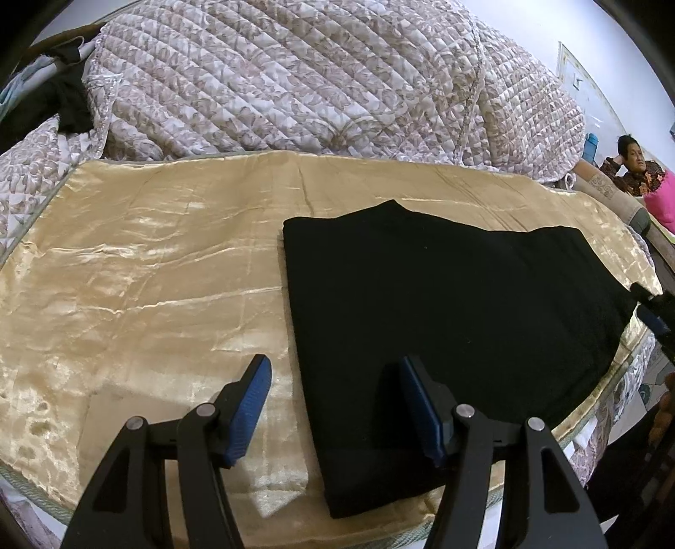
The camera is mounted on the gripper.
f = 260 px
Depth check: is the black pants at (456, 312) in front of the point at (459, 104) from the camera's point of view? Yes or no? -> yes
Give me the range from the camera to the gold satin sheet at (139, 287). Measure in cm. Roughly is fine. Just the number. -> 16
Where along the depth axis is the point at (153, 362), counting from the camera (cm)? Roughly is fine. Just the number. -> 12
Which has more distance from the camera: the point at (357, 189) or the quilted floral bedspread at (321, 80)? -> quilted floral bedspread at (321, 80)
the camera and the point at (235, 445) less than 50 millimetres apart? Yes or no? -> no
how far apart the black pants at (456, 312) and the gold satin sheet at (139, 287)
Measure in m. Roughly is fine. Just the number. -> 0.23
